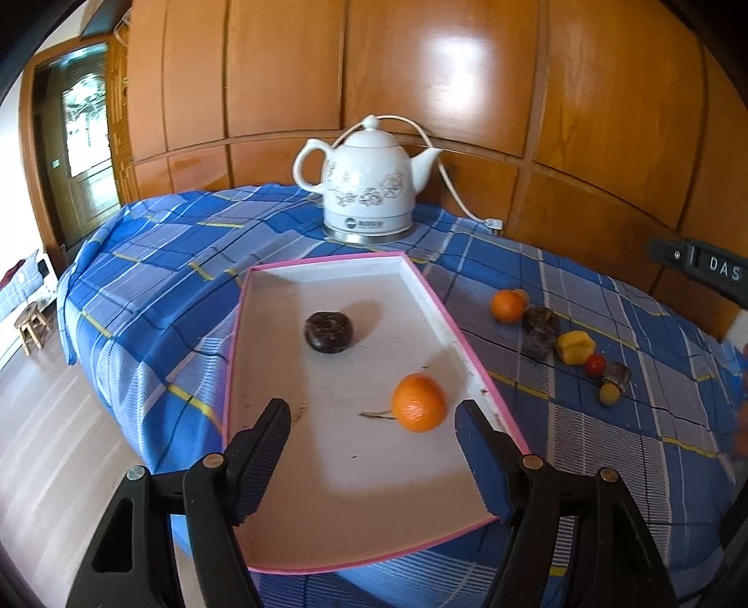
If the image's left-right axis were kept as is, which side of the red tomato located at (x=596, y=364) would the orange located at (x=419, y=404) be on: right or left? Left
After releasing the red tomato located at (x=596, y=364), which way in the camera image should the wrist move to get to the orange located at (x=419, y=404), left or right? Left
